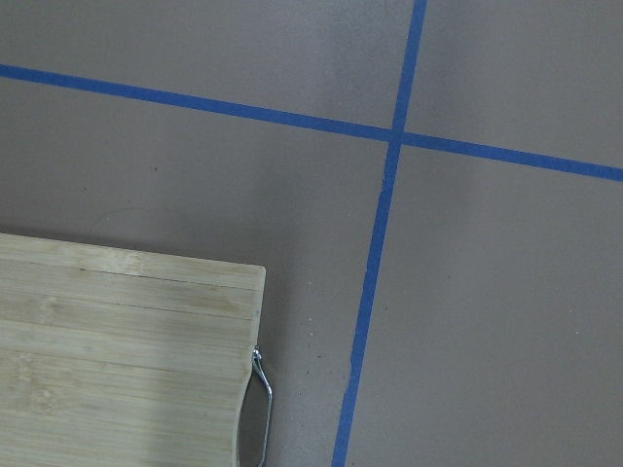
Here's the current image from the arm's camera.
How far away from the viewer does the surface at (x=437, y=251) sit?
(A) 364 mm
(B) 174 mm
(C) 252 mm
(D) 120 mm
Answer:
(A)
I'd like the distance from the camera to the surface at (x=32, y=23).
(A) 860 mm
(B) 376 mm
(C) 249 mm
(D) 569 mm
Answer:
(B)
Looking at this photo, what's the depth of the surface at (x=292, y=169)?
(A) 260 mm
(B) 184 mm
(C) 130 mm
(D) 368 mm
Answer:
(D)
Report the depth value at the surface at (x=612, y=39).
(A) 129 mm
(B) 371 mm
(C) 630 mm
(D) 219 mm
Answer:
(B)
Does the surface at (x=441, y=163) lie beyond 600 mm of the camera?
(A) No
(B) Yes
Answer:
(A)
